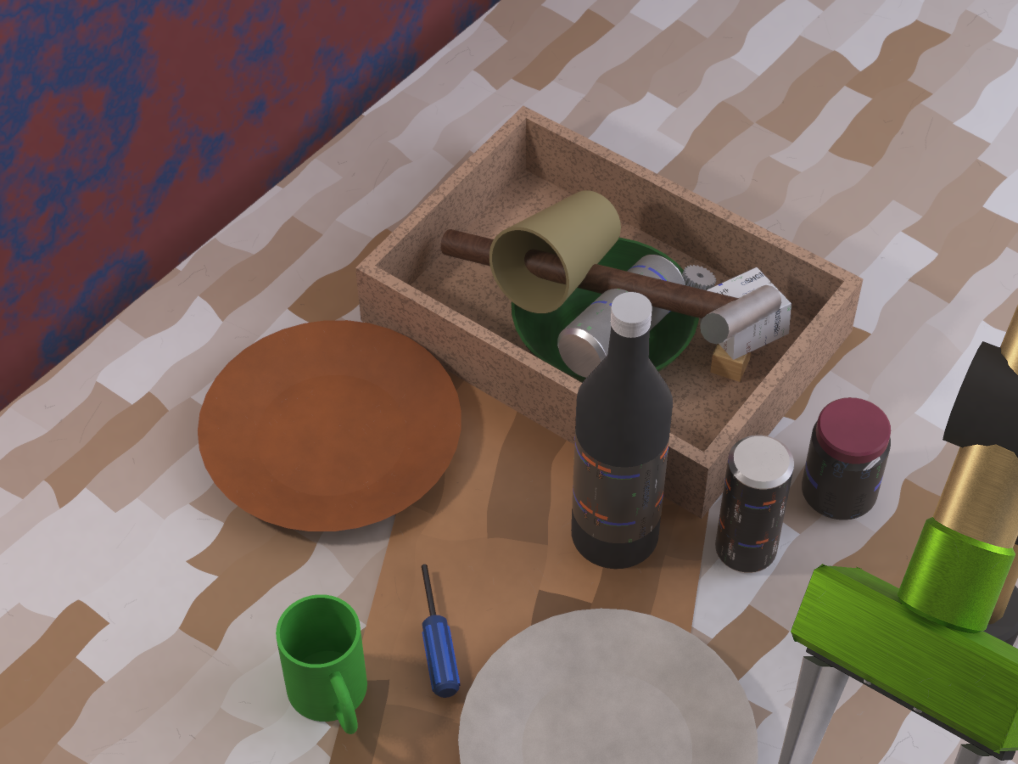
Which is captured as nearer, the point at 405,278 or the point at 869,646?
the point at 869,646

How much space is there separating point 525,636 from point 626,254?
411 millimetres

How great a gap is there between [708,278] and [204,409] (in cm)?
47.2

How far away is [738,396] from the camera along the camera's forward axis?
5.722 ft

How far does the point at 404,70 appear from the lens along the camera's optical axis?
2119 mm

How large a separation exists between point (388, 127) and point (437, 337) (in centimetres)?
31.9

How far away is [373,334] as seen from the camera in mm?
1768

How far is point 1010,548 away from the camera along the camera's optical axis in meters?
1.038

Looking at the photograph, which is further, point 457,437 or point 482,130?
point 482,130

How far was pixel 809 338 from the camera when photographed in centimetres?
169.3

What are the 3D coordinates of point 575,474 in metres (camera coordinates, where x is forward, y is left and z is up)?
(1.574, -0.055, -0.076)

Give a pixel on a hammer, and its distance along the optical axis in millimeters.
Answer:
[660, 292], 1683 millimeters

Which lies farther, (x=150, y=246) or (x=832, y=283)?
(x=150, y=246)

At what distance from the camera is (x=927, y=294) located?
182.4 centimetres

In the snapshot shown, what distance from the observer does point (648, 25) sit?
2.056m

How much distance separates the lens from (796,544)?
165.1 centimetres

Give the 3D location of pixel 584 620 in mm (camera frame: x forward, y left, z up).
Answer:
(1582, -62, -197)

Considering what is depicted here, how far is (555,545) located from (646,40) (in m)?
0.648

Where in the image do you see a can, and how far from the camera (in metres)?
(753, 502), 1.546 metres
